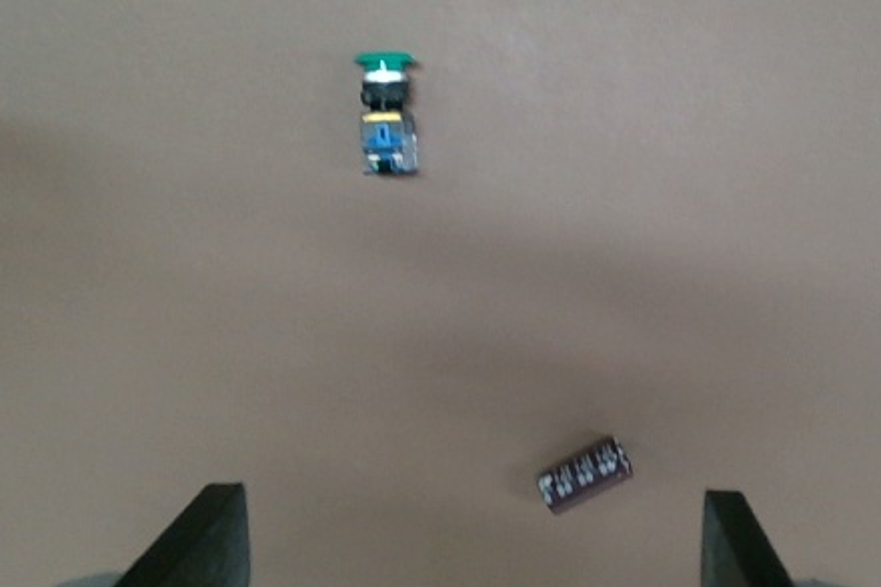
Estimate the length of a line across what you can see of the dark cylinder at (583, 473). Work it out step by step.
True size ≈ 6.7 cm
Edge pixels: (540, 496), (626, 452)
Size in pixels = √((626 - 540)² + (496 - 452)²) = 97 px
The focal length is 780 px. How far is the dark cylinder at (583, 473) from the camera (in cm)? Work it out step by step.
Distance = focal length · true size / size in pixels = 780 · 6.7 / 97 = 53.9 cm
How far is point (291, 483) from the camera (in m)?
0.567
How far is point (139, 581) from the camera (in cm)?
11.6
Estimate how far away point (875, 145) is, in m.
0.522
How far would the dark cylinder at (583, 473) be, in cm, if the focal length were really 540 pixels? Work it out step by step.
Distance = focal length · true size / size in pixels = 540 · 6.7 / 97 = 37.3 cm
